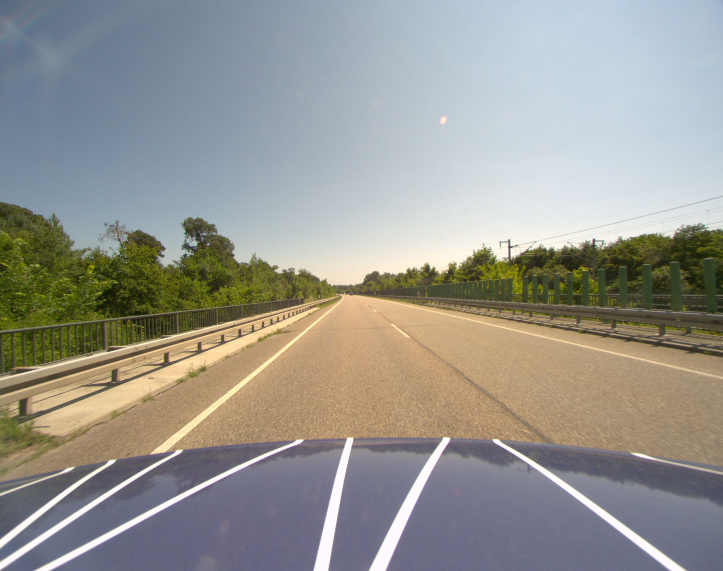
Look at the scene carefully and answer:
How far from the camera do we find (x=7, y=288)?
8.99 m

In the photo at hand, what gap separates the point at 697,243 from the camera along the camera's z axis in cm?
4309

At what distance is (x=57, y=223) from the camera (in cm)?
3104

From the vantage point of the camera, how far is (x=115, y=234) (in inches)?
2033

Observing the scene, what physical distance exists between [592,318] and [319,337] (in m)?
9.00

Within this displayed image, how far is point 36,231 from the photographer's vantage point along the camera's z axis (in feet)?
79.2

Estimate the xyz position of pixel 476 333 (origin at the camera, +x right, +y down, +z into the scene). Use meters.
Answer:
(4.08, 1.72, 10.28)

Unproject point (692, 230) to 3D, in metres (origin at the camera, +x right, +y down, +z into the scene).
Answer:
(46.36, -7.67, 42.27)

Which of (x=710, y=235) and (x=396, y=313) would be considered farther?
(x=710, y=235)

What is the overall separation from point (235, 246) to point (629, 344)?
56.5m

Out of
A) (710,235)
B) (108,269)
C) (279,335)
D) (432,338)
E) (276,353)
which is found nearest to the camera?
(276,353)

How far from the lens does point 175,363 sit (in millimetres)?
6515

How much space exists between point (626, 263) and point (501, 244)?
2450cm

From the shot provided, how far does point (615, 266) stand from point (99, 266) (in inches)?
2700

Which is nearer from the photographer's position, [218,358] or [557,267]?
[218,358]

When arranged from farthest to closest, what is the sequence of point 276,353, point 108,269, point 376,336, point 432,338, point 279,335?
point 108,269 > point 279,335 > point 376,336 > point 432,338 > point 276,353

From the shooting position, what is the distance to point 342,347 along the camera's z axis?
853 centimetres

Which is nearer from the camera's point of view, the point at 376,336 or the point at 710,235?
the point at 376,336

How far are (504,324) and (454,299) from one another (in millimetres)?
10248

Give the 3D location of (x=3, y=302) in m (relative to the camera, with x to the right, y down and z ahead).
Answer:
(-11.55, 0.56, 8.70)

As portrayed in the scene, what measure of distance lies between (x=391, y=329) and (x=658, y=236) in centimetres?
7118

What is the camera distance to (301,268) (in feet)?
161

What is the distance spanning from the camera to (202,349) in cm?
815
